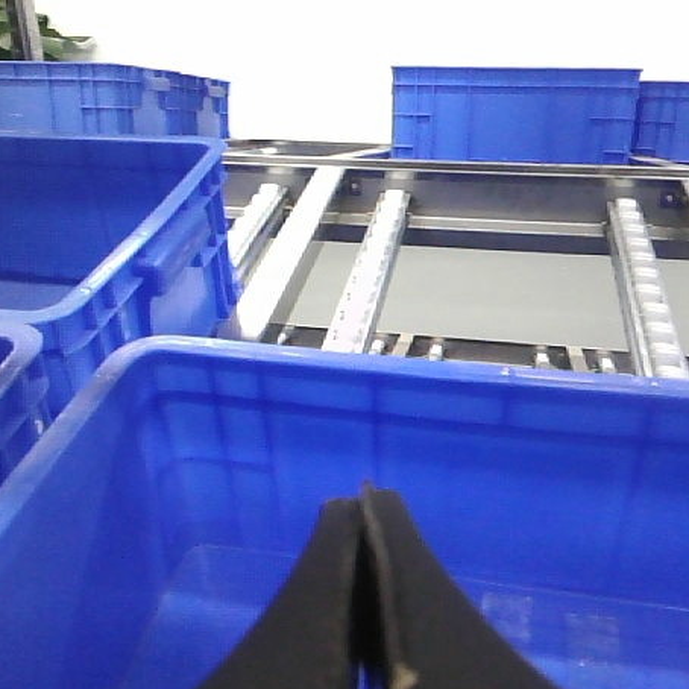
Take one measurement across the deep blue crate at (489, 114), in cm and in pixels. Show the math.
Physical size ~ 42.8 cm
Opposite edges: (393, 114), (634, 116)
Size in pixels = sqrt((634 - 393)**2 + (116 - 114)**2) = 241 px
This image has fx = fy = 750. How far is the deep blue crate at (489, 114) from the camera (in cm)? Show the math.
Distance from the camera = focal length * physical size / size in pixels = 750 * 42.8 / 241 = 133.2 cm
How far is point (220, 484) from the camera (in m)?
0.467
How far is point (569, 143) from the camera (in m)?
1.366
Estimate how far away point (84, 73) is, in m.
1.454
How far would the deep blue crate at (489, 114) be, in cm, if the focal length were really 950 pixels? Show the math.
Distance from the camera = focal length * physical size / size in pixels = 950 * 42.8 / 241 = 168.7 cm
